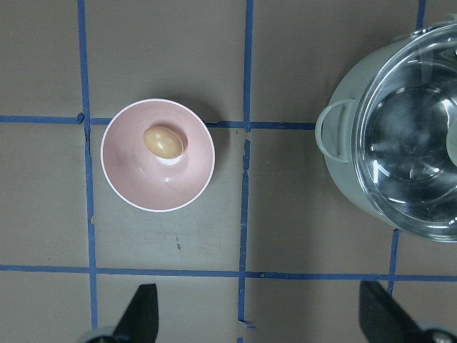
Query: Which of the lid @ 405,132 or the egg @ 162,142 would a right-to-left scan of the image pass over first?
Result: The lid
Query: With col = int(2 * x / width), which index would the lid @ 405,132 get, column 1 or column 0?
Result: Column 1
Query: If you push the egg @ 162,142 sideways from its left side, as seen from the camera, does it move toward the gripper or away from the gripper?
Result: Toward the gripper
